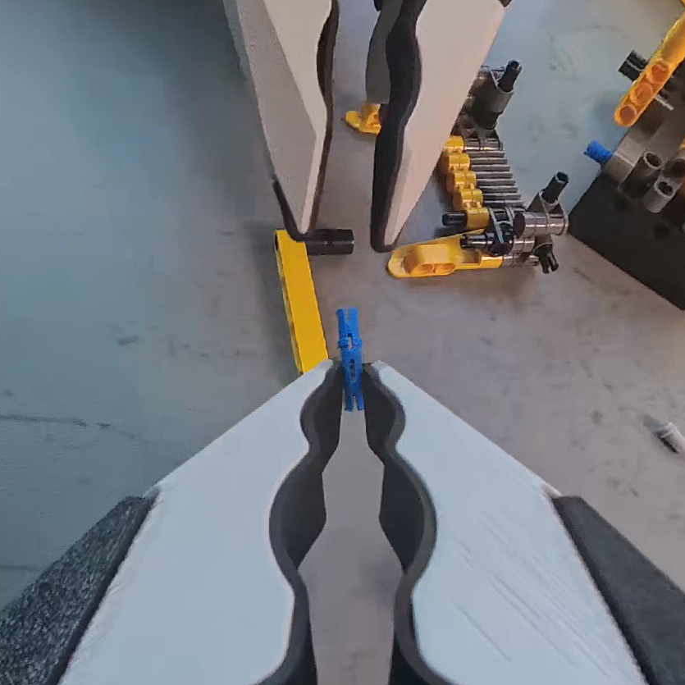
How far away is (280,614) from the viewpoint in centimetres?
7.3

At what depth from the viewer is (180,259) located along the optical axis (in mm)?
204

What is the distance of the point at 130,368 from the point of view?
0.18 meters

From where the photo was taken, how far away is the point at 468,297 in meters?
0.22

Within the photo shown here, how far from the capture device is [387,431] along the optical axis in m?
0.12

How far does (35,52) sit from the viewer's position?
23.3cm

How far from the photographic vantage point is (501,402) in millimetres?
202

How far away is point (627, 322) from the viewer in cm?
23.0
